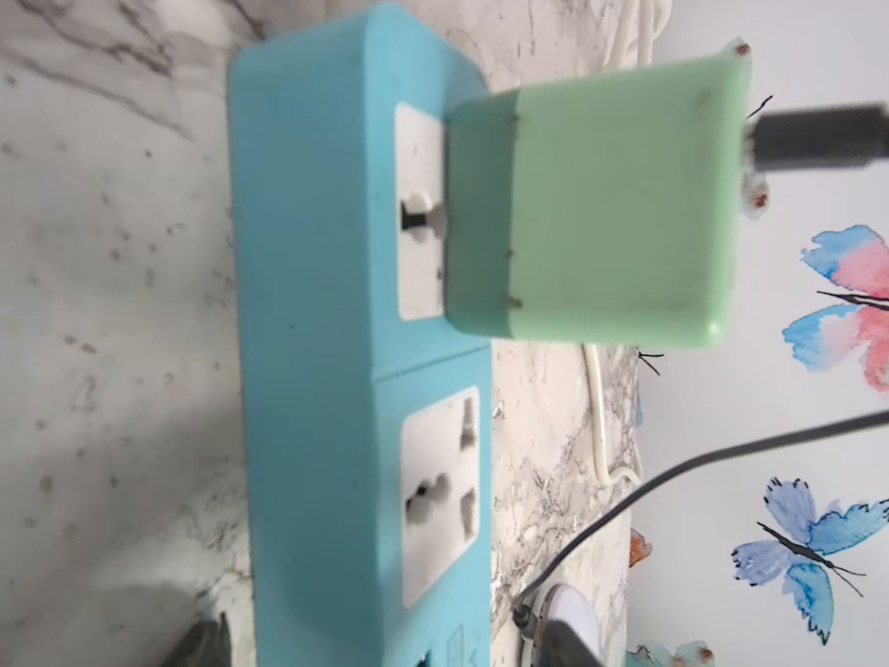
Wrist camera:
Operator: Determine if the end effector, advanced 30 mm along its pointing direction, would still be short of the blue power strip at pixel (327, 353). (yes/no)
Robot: No
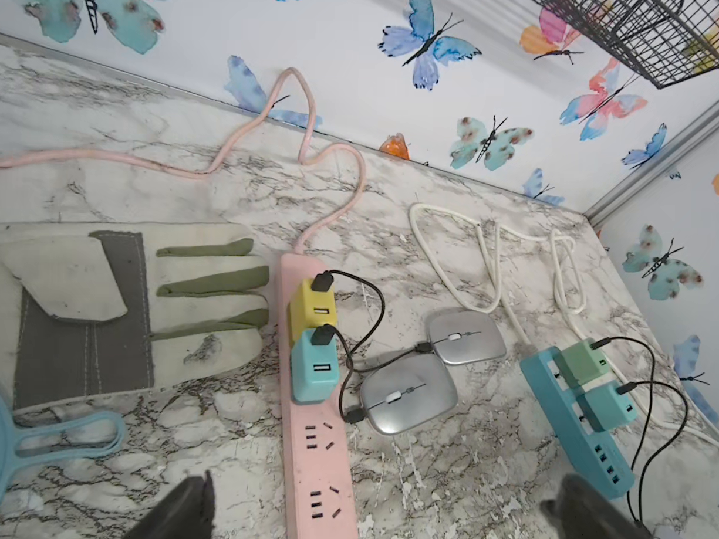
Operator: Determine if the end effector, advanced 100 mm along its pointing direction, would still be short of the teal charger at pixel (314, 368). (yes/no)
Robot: Yes
